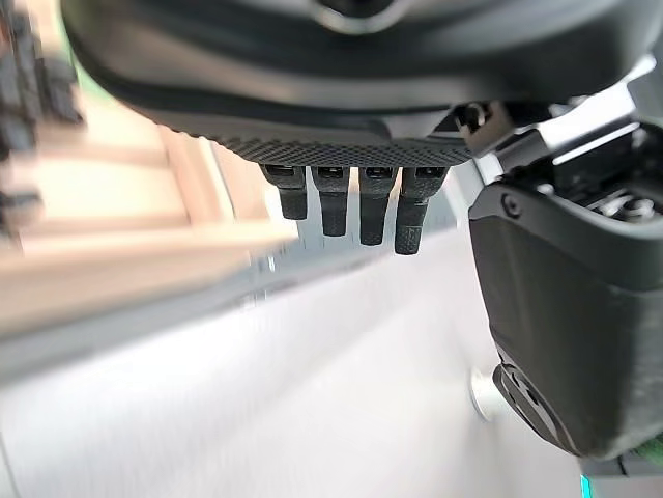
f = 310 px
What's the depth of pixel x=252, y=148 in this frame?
7.5cm
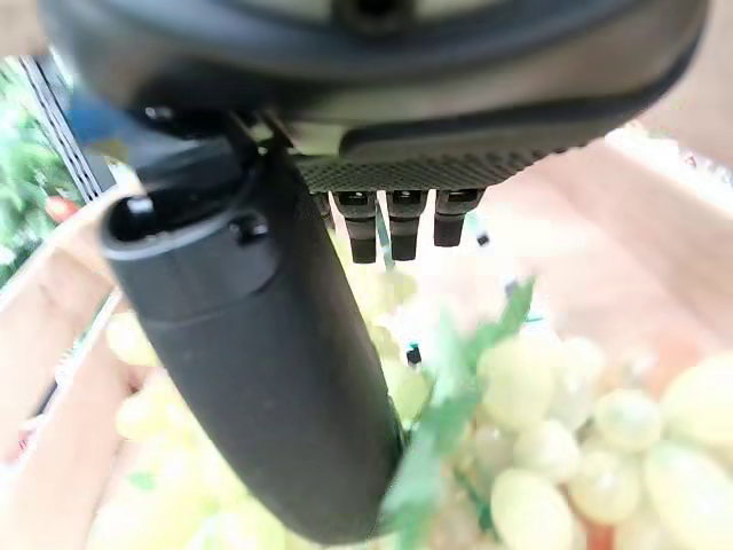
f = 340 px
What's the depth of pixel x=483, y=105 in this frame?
4.9cm
